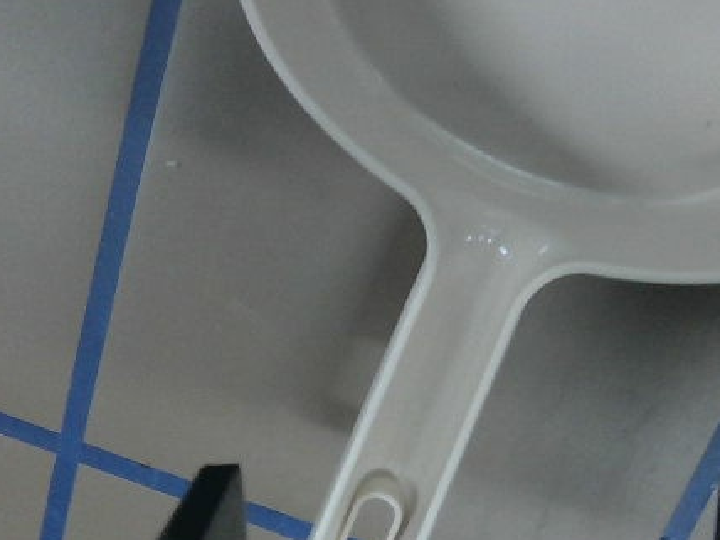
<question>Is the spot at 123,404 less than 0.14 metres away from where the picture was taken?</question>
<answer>no</answer>
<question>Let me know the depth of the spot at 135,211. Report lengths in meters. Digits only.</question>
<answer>0.293</answer>
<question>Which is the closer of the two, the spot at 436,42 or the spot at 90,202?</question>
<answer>spot at 436,42</answer>
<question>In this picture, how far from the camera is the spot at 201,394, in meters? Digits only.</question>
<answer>0.301</answer>
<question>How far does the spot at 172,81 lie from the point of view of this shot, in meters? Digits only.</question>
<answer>0.284</answer>
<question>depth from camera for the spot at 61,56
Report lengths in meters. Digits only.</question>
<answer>0.289</answer>
